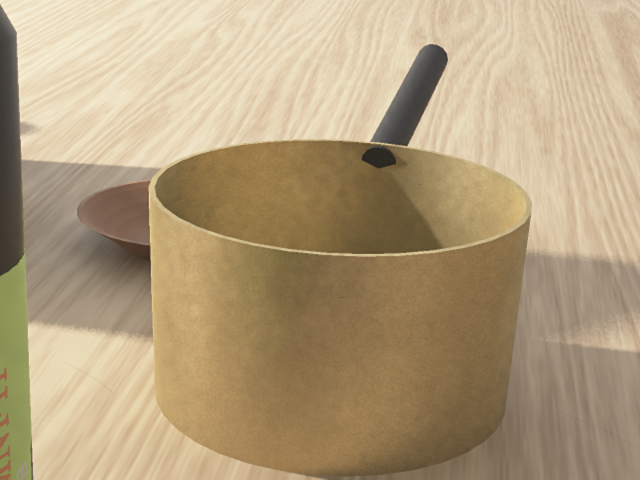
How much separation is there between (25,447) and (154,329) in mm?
207

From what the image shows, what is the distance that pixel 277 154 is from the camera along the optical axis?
0.759 m

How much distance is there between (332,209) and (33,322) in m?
0.194

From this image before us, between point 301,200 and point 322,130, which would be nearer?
point 301,200

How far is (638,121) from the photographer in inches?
52.12

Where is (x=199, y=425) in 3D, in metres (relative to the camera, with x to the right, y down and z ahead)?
(-0.060, 0.093, 0.640)

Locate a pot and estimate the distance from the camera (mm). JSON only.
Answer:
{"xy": [337, 321], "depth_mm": 590}

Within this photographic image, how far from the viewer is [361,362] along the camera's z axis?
59.8cm

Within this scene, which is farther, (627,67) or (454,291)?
(627,67)

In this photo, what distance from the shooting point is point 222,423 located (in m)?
0.628

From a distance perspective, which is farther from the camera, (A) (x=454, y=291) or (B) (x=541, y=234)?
(B) (x=541, y=234)

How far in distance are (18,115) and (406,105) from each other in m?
0.412

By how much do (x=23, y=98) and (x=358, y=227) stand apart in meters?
0.631

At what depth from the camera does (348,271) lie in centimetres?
58.1

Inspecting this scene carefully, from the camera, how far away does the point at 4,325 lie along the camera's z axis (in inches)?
17.21

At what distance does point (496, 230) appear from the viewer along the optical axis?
71.6 cm

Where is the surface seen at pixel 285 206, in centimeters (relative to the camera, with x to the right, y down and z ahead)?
(-2.1, -2.0, 77.1)

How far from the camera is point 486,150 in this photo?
119.1 cm
